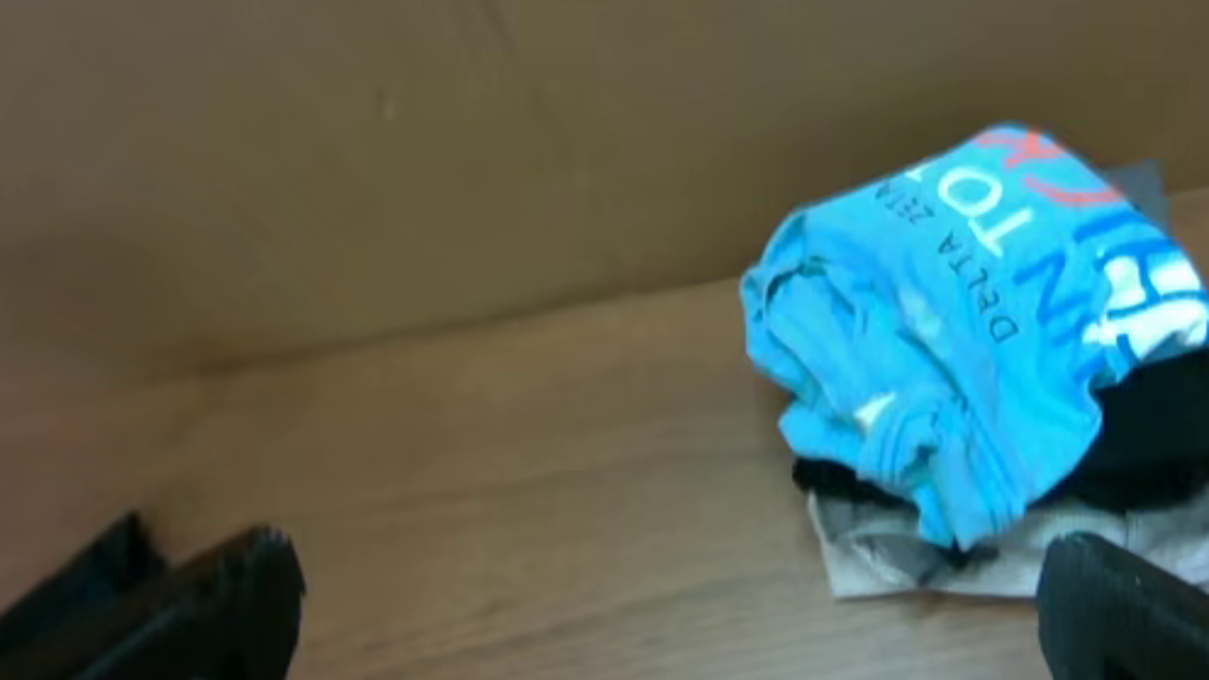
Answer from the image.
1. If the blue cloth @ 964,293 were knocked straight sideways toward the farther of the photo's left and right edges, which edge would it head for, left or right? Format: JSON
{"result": "left"}
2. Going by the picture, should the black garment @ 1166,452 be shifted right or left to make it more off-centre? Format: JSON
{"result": "right"}
